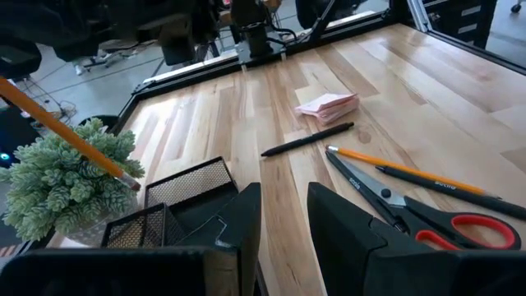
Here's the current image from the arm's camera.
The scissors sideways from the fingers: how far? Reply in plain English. Taken left-right from the claw, the scissors are located 14.5 cm to the right.
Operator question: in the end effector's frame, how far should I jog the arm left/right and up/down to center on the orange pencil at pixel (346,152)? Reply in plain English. In the end effector's frame, pointing the fingers straight at the orange pencil at pixel (346,152) calls for a shift of 9.7 cm to the right and 6.8 cm down.
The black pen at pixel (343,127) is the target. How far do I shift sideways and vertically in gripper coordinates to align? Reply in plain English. In the end effector's frame, pointing the fingers straight at the black pen at pixel (343,127) calls for a shift of 10.6 cm to the right and 4.6 cm down.
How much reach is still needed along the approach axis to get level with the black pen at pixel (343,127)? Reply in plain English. The forward distance from the fingertips along the gripper's axis to the black pen at pixel (343,127) is 28.5 cm.
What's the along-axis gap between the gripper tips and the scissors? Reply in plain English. Ignoring sideways offset, the scissors are ahead of the fingertips along the approach axis by 11.3 cm.
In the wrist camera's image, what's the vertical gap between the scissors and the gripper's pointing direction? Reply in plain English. To bring the jaws onto the scissors vertically in the wrist view, the gripper should travel 9.5 cm down.
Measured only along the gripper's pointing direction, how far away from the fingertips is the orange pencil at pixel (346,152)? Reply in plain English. Along the gripper's pointing direction, the orange pencil at pixel (346,152) lies ahead of the fingertips by 23.4 cm.
